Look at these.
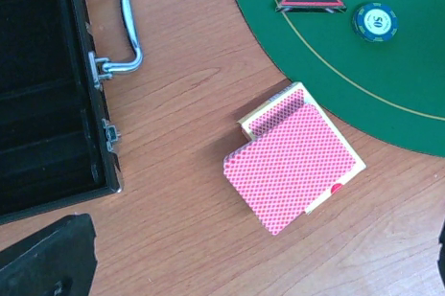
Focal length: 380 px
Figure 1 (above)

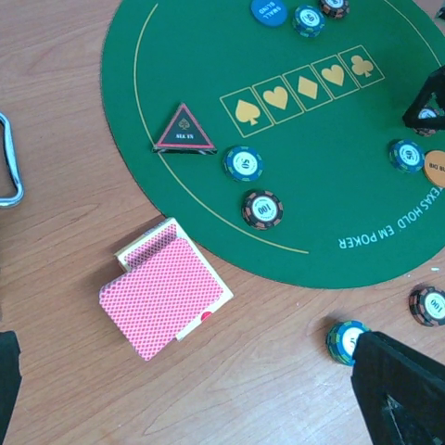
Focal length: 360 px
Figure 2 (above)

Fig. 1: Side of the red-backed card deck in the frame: right.
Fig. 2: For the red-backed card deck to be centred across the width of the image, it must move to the right.
